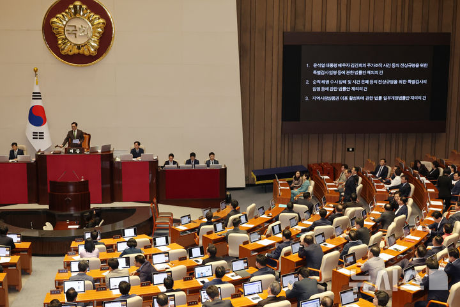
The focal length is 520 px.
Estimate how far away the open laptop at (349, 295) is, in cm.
649.6
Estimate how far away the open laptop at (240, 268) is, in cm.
783.2
